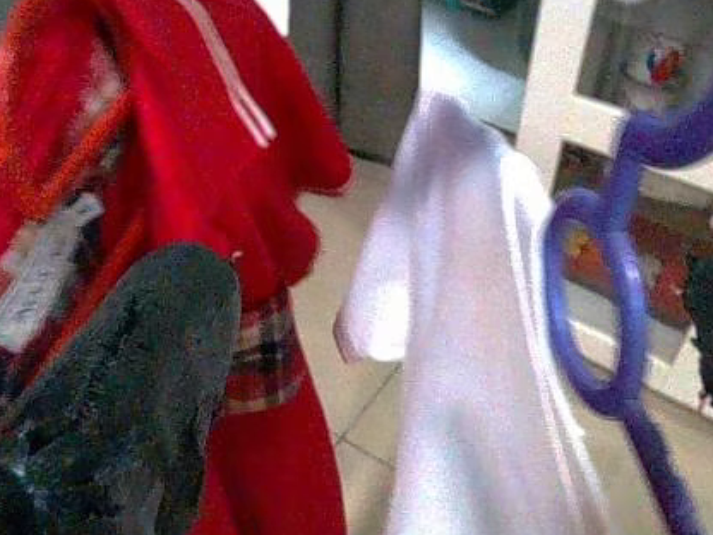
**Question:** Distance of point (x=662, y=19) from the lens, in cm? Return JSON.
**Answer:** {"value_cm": 74.8}

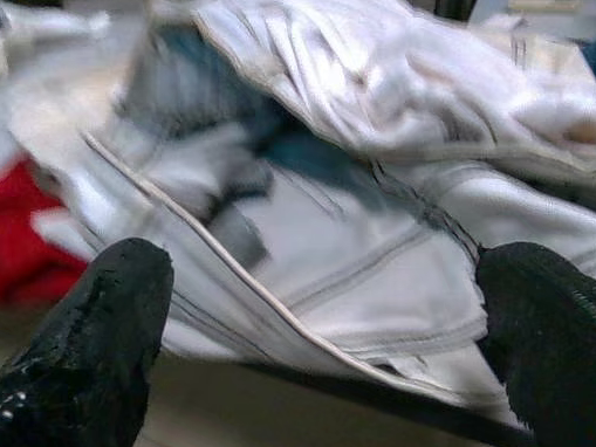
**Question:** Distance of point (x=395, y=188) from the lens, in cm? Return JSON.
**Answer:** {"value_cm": 23.0}

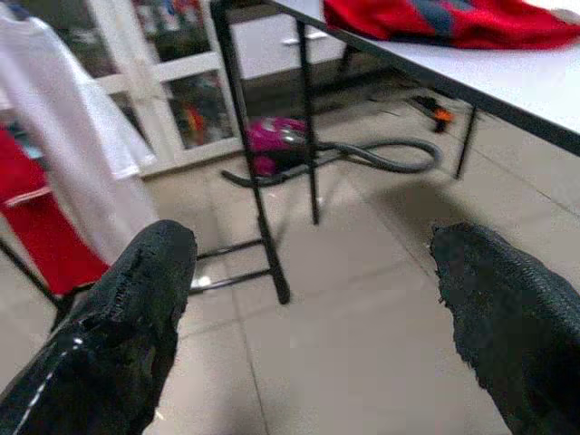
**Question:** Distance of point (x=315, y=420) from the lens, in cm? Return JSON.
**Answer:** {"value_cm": 79.8}

